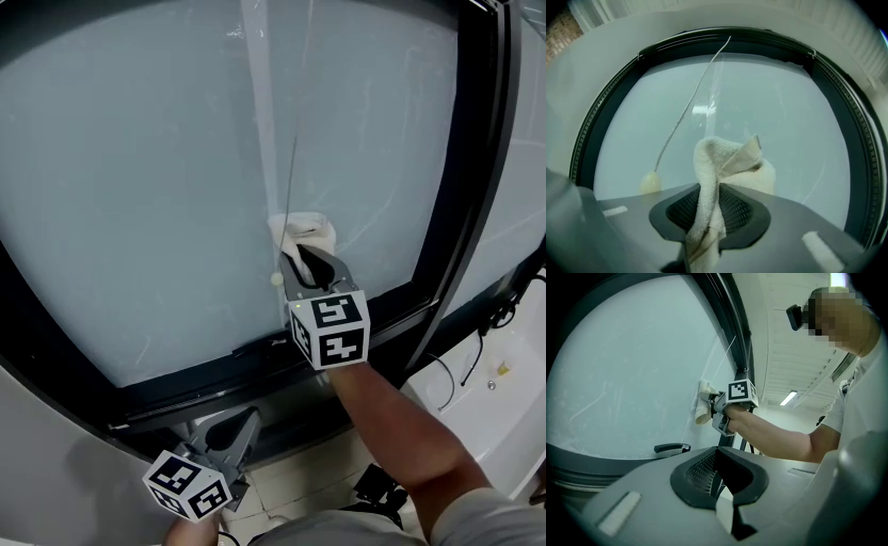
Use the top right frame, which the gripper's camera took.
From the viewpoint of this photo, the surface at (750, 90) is 195 millimeters away.
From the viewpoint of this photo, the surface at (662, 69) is 303 millimeters away.
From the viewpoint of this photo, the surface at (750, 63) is 260 millimeters away.
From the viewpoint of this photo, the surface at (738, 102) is 180 millimeters away.
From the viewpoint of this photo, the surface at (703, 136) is 153 millimeters away.
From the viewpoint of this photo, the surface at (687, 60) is 311 millimeters away.
